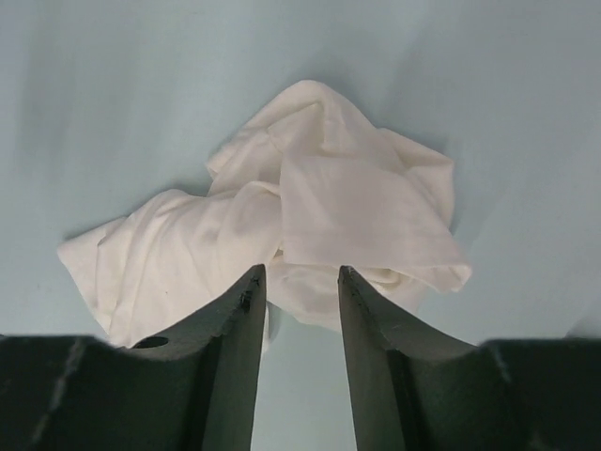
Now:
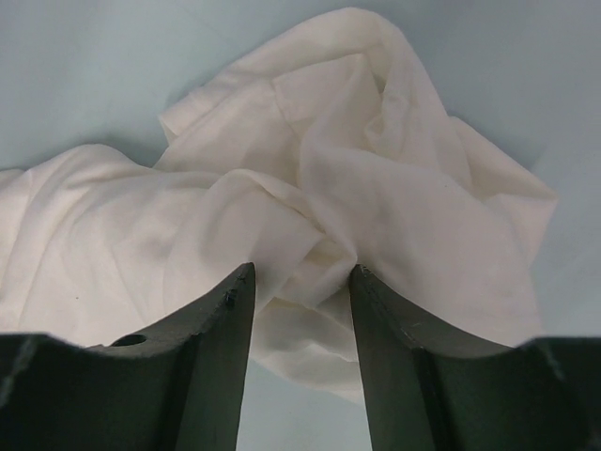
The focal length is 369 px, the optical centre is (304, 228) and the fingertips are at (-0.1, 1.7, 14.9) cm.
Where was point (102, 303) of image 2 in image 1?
[184, 290]
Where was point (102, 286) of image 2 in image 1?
[183, 274]
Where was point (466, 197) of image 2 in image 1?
[382, 172]
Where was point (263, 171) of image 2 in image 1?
[266, 180]
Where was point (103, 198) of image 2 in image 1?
[178, 216]
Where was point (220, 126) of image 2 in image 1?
[241, 161]
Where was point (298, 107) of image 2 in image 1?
[283, 140]
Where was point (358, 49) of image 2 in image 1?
[313, 101]
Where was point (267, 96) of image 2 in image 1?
[265, 138]
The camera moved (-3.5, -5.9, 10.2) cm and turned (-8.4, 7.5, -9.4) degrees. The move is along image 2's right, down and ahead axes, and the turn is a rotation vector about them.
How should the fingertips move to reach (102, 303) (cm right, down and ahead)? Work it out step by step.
Match in image 1: (184, 290)
Lens distortion: small
Without the rotation = (184, 290) rotated by (8.4, -7.5, 9.4) degrees = (125, 212)
Shift in y = 212 - 303 = -91 px
Pixels from centre = 212 - 228 = -16 px
Depth = (focal length * move down - pixels from centre * move ahead) / shift = (369 * (-5.9) - (-16) * 10.2) / (-91) = (-2177.1 - (-163.2)) / (-91) = -2013.9 / (-91) = 22.1 cm
Right of the camera ≈ -12.2 cm
Down from the camera ≈ 4.6 cm
Offset = (right, down, depth) - fingertips = (-12.2, 4.6, 22.1) - (-0.1, 1.7, 14.9) = (-12.1, 2.9, 7.2) cm
Between the fingers? no
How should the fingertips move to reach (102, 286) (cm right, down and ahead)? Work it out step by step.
Match in image 1: (183, 274)
Lens distortion: small
Without the rotation = (183, 274) rotated by (8.4, -7.5, 9.4) degrees = (126, 195)
Shift in y = 195 - 286 = -91 px
Pixels from centre = 195 - 228 = -33 px
Depth = (focal length * move down - pixels from centre * move ahead) / shift = (369 * (-5.9) - (-33) * 10.2) / (-91) = (-2177.1 - (-336.6)) / (-91) = -1840.5 / (-91) = 20.2 cm
Right of the camera = (x - centre x) * depth / focal length = (102 - 304) * 20.2 / 369 = -11.1 cm
Down from the camera = (y - centre y) * depth / focal length = (286 - 228) * 20.2 / 369 = 3.2 cm
Offset = (right, down, depth) - fingertips = (-11.1, 3.2, 20.2) - (-0.1, 1.7, 14.9) = (-11.0, 1.5, 5.3) cm
Between the fingers? no
